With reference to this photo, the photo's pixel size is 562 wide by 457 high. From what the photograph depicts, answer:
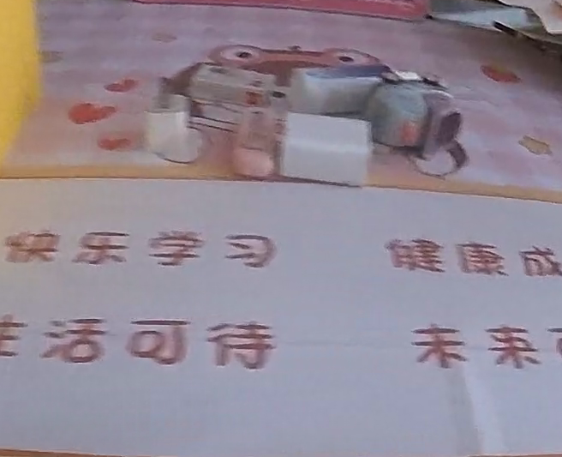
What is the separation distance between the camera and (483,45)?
62.4 cm

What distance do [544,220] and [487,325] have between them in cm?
11.2

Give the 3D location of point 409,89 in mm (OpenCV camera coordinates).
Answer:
(82, -91, 404)

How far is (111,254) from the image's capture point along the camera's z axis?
31.2 cm

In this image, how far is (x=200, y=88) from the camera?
0.45 meters

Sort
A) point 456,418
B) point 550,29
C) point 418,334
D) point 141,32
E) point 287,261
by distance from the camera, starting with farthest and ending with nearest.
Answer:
point 141,32 > point 550,29 > point 287,261 > point 418,334 > point 456,418

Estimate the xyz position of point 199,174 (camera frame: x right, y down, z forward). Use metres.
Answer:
(-0.048, -0.032, 0.376)

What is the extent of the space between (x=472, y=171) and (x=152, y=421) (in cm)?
26.9

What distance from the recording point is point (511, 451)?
0.770ft

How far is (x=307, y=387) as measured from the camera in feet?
0.84

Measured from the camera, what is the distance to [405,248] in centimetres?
33.4

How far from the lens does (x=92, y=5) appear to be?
636 millimetres

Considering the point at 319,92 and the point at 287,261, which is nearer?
the point at 287,261

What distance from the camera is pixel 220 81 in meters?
0.45

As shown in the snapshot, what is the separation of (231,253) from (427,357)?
0.11 meters

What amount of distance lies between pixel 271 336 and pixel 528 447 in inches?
4.71

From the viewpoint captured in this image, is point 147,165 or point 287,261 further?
point 147,165

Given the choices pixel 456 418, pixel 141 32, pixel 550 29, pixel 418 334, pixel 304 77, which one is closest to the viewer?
pixel 456 418

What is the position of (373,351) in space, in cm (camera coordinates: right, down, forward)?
(4.0, 5.3, 27.3)

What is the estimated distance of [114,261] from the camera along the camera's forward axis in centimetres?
30.9

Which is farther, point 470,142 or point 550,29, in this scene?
point 550,29

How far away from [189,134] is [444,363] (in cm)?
22.8

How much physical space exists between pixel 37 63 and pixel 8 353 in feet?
0.82
